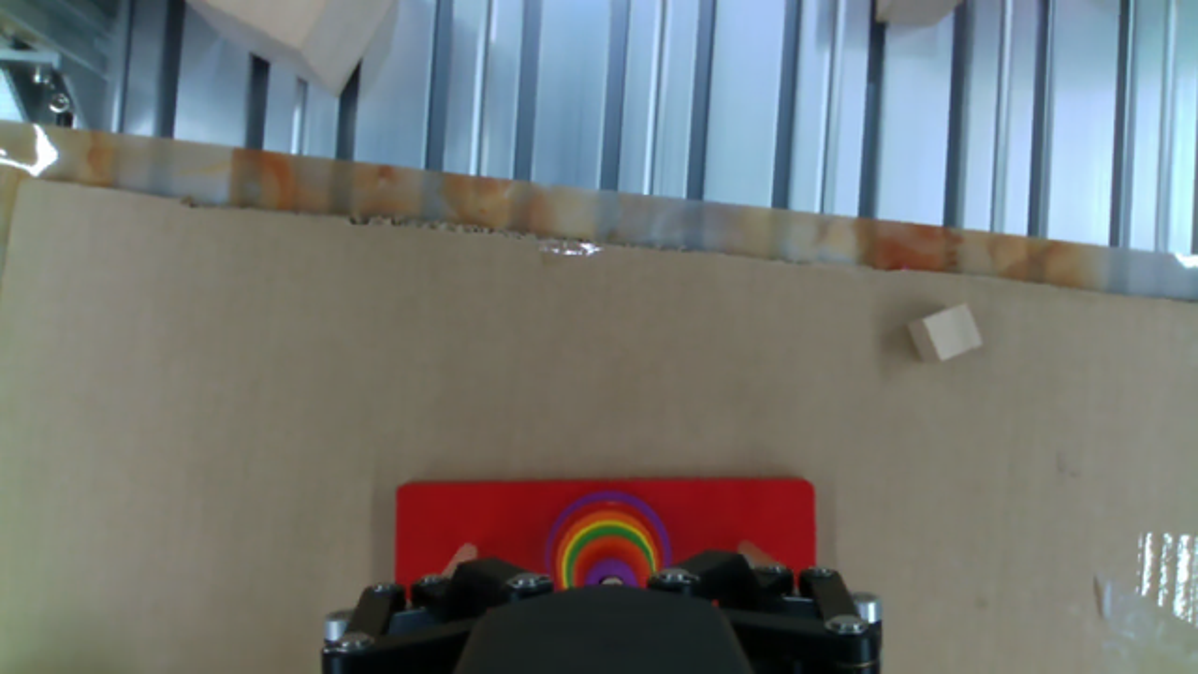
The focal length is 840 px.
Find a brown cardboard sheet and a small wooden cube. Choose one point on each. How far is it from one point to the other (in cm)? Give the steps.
Brown cardboard sheet: pixel (268, 364), depth ≈ 36.8 cm
Small wooden cube: pixel (946, 336), depth ≈ 36.2 cm
Gap across the image ≈ 29.2 cm
Depth gap = 36.8 − 36.2 = 0.6 cm
Total distance = √(gap across the image² + depth gap²) = √(29.2² + 0.6²) = 29.2 cm
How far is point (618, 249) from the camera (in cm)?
37.7
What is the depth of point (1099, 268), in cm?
39.2
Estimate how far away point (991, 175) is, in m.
0.392
